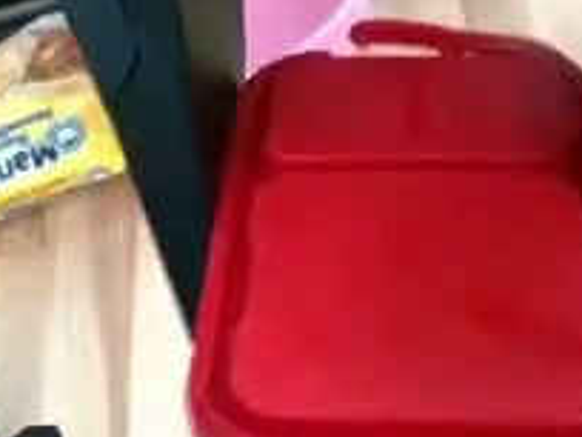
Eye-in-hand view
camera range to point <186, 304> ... 4.7 inches.
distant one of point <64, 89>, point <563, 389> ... Point <64, 89>.
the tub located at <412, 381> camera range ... 3.6 inches.
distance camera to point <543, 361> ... 3.6 inches.
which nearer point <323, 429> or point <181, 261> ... Point <323, 429>.
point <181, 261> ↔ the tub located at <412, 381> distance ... 1.5 inches.
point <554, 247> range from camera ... 3.9 inches.
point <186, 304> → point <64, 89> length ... 16.2 inches.
